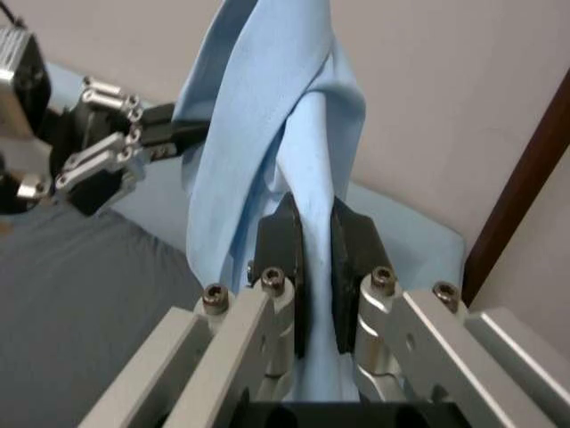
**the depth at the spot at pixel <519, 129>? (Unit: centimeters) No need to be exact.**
56 centimeters.

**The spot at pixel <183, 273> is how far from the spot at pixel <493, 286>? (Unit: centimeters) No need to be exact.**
97 centimeters.

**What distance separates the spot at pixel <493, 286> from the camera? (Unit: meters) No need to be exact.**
0.70 meters.

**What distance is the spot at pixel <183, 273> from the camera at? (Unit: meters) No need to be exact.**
1.08 meters.

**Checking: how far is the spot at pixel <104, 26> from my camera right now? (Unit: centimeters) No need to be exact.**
89 centimeters.

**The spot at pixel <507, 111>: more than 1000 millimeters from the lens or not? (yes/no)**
No.

